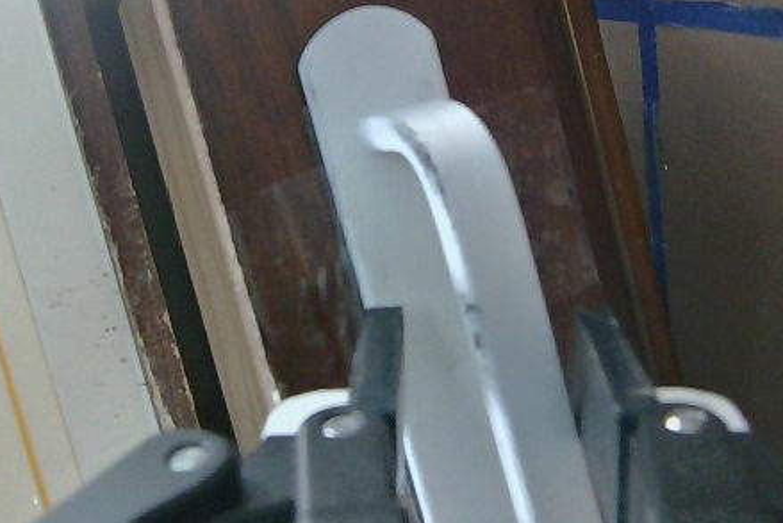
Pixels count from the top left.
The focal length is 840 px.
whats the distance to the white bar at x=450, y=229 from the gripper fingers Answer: 32 millimeters
